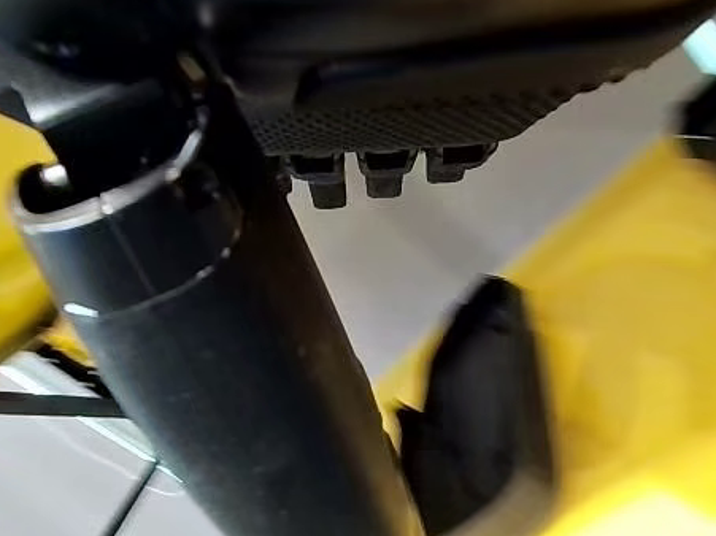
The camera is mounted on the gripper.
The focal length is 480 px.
- What's the distance from my viewpoint to the point at (170, 362) in m? Reply in plain English.
- Estimated at 0.058 m.
- What's the as-the-crow-flies distance from the point at (170, 362) to the point at (440, 95) in m? Reply in plain English.
- approx 0.048 m
- Is the point at (318, 27) out past 0.07 m from the camera?
- No.
- How far into the scene is the point at (351, 481), counting from the camera in m? Reply in plain English.
- That's 0.072 m.
- depth from camera for the point at (346, 519)
Measure in m. Reply in plain English.
- Roughly 0.074 m.
- Checking: how far is the point at (346, 519) from the point at (504, 8) in m? Reply in plain English.
- That's roughly 0.072 m.
